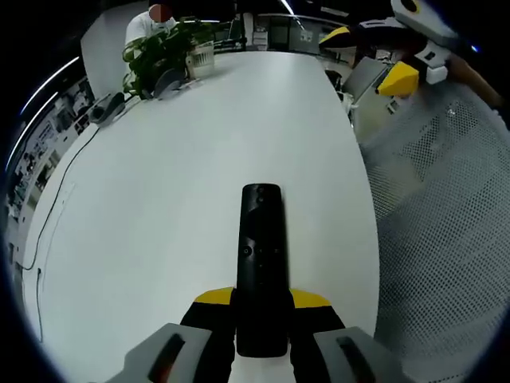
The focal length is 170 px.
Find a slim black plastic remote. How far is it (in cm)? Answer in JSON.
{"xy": [263, 298], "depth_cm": 10.5}
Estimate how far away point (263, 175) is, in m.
0.188
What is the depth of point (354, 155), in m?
0.211
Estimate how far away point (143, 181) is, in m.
0.188
